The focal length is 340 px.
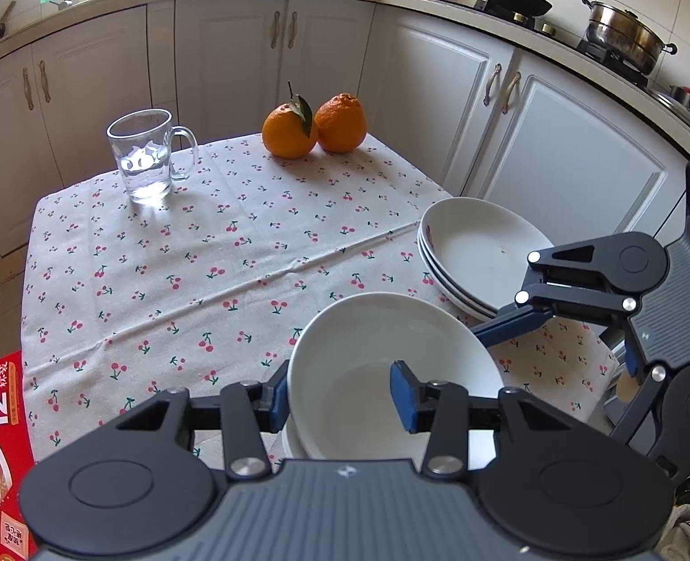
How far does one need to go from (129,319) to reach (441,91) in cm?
108.1

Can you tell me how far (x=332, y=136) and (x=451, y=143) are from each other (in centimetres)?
71.2

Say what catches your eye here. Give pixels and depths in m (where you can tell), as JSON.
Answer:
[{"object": "red carton", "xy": [9, 459]}, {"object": "glass mug", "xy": [146, 154]}, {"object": "white bowl", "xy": [373, 346], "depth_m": 0.166}, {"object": "cherry-print tablecloth", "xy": [193, 265], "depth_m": 0.299}]

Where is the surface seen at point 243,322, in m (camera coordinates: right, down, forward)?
(-0.084, 0.034, 0.268)

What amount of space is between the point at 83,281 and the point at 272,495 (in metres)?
0.330

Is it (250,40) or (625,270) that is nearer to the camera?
(625,270)

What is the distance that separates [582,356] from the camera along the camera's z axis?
0.978ft

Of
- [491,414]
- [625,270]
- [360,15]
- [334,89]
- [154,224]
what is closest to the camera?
[491,414]

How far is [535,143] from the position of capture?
77.0 cm

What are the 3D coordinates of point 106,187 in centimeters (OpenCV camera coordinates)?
(-32.1, -12.8, 35.6)

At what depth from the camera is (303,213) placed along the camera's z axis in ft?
1.227

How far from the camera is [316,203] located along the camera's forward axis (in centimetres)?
39.2

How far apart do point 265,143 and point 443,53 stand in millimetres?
811

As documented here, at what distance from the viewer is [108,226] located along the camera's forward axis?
313 mm

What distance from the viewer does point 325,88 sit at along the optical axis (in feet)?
3.848

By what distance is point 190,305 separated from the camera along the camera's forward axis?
0.880ft

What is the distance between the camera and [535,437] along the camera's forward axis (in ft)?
0.195

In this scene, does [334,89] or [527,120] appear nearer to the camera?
[527,120]
